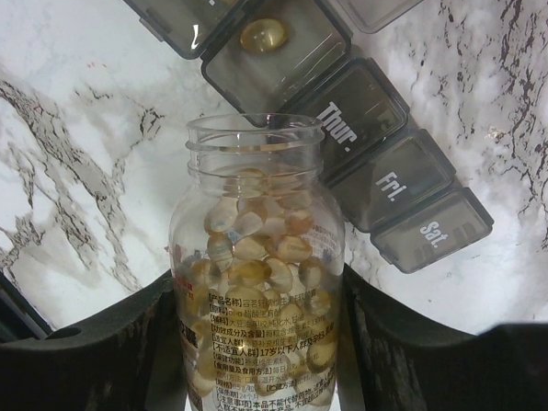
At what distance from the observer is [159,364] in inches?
3.29

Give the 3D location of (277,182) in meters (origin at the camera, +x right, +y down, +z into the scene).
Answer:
(0.001, -0.006, 0.091)

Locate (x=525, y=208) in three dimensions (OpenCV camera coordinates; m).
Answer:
(0.107, 0.001, 0.151)

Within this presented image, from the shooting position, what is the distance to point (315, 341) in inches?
3.74

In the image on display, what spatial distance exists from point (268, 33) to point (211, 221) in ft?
0.178

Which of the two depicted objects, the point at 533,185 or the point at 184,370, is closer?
the point at 184,370

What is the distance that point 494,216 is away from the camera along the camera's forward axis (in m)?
0.154

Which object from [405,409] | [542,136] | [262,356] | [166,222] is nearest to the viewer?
[405,409]

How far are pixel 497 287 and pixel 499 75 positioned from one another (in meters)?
0.111

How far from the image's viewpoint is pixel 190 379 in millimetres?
100

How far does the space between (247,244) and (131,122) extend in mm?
85

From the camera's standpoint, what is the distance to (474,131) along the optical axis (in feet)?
0.437

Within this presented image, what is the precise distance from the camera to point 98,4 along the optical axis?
4.67 inches

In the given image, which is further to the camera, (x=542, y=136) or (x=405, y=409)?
(x=542, y=136)

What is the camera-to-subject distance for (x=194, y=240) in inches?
3.65

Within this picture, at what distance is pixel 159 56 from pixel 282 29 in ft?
0.165

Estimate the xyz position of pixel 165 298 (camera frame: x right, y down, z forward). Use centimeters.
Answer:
(-2.9, 2.5, 9.8)

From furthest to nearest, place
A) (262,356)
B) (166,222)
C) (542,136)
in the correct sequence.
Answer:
(166,222), (542,136), (262,356)

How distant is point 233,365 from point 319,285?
0.099ft

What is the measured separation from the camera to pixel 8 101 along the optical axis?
14.2 centimetres

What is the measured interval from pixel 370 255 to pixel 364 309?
9.2cm

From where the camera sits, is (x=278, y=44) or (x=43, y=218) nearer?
(x=278, y=44)

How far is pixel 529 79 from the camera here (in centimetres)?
12.0
